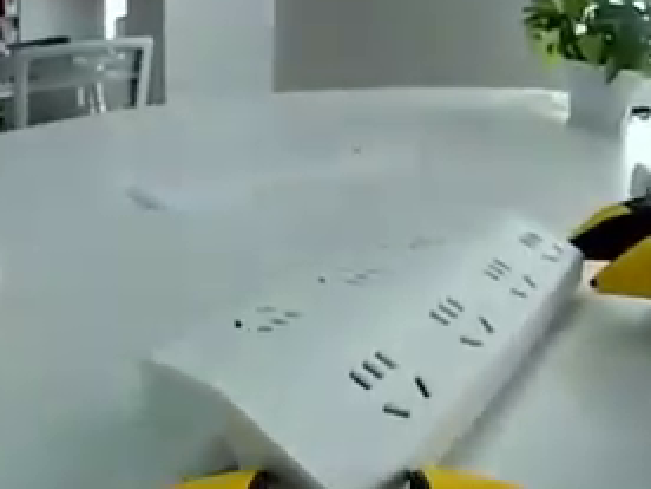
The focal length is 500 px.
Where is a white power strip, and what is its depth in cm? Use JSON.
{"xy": [345, 379], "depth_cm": 13.0}
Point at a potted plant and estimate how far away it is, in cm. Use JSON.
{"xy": [602, 24], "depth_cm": 78.0}
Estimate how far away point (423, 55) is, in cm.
271.5
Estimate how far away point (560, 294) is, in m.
0.214
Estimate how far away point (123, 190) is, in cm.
38.2
